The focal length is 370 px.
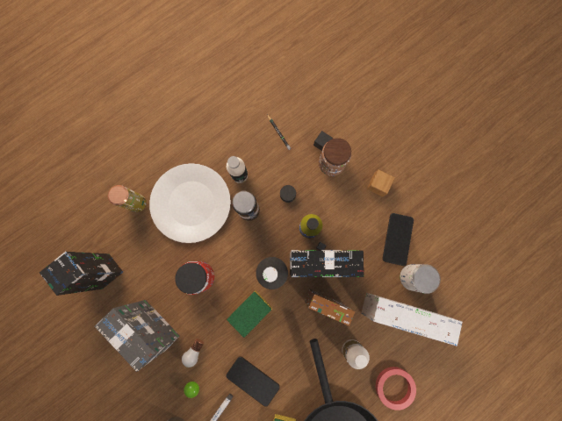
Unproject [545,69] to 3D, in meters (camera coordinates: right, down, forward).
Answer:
(0.829, -0.441, 1.144)

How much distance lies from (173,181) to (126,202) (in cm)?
16.5

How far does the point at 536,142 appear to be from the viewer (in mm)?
1110

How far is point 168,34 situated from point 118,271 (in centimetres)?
73.5

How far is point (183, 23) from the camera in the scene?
117.2cm

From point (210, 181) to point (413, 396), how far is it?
0.82 meters

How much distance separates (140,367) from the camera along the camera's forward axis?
0.83 metres

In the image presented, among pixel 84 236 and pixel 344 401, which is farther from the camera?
pixel 84 236

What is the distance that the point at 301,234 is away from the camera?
1.07 m

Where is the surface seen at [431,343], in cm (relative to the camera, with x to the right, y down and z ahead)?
(42.2, 37.2, 103.0)

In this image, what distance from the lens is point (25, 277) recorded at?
106.4cm

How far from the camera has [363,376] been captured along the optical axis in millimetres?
1019

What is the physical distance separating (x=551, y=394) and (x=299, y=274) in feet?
2.64

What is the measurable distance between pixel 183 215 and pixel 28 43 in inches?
28.82

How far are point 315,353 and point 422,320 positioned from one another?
28.3cm

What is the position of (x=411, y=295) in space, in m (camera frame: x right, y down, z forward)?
(0.371, 0.241, 1.049)

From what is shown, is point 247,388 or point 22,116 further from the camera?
point 22,116

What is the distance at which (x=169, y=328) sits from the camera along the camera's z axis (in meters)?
1.02

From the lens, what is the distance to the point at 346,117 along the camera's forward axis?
1.13 m

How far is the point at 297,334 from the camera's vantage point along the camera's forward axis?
40.81 inches
